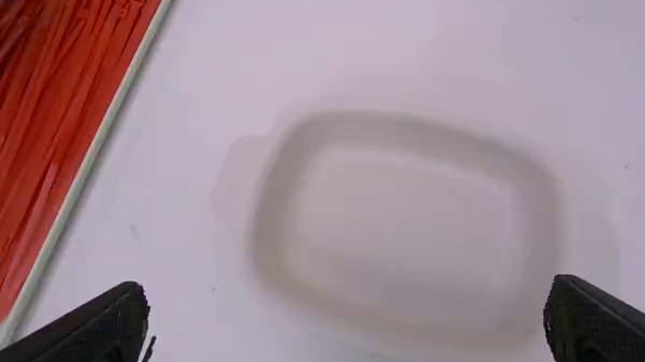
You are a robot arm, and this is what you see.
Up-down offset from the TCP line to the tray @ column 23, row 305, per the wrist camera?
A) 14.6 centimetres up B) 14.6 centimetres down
B
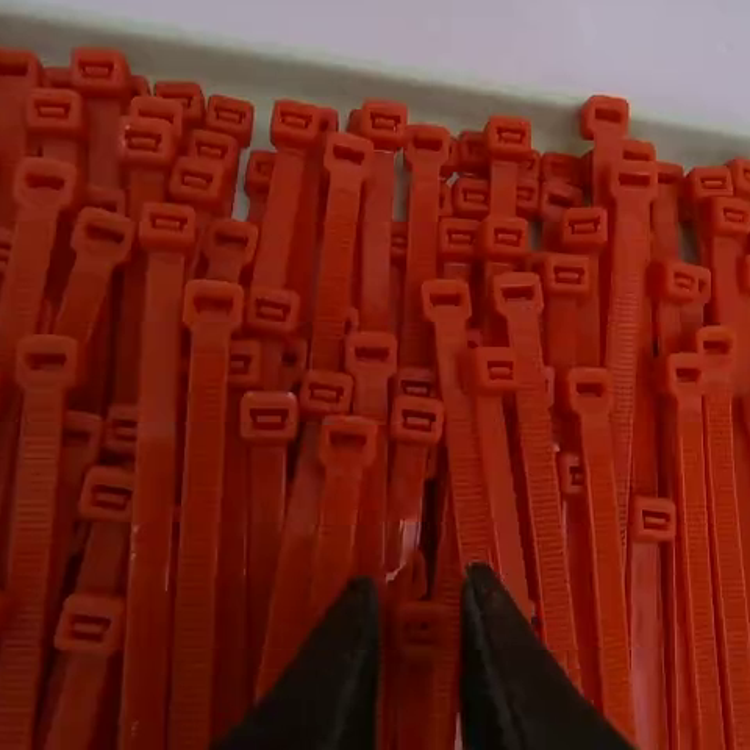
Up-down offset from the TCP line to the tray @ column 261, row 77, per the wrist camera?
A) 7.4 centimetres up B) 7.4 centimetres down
A
